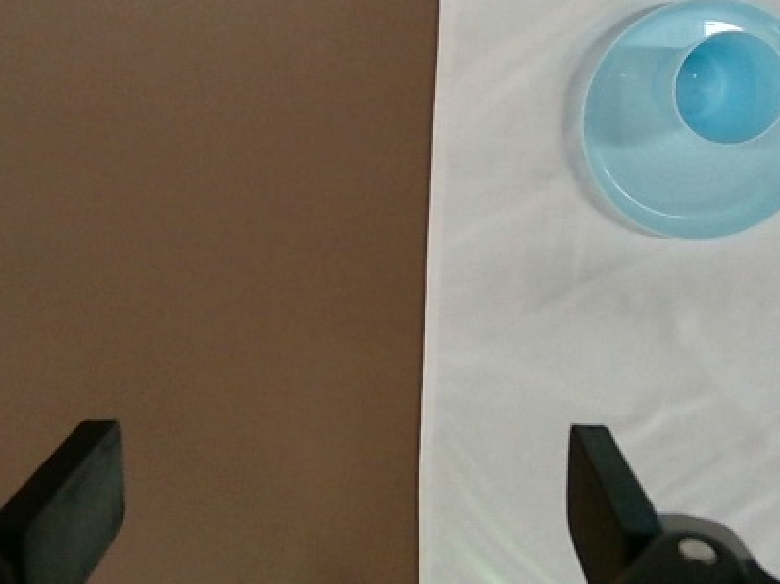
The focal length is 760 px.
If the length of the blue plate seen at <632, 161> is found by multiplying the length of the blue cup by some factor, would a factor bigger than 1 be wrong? no
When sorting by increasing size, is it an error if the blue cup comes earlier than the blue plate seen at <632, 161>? no
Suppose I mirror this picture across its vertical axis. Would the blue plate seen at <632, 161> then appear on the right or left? left
